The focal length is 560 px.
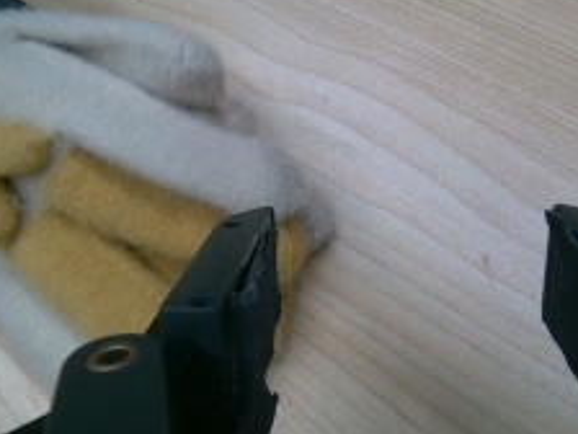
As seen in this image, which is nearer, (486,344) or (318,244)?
(486,344)

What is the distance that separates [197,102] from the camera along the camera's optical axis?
159mm

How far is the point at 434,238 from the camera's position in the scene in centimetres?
16.1

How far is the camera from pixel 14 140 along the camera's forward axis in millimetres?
150

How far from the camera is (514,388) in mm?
140

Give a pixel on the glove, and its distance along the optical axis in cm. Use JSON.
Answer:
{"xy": [91, 210], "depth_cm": 15.2}

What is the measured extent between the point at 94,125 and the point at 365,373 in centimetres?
9.5

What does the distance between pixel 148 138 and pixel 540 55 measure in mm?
130

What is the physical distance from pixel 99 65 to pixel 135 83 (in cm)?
1.1

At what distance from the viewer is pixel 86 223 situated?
0.155 meters

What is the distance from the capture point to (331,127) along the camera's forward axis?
18.4 centimetres

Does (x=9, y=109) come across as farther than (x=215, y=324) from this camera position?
Yes

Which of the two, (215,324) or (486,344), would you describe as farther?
(486,344)

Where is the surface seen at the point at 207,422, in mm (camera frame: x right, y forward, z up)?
(-10, 74, -26)

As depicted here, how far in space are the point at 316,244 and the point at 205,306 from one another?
95 millimetres

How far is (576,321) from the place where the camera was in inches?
3.27

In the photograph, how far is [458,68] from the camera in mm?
184

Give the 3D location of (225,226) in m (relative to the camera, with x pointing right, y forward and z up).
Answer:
(-0.010, 0.099, -0.002)
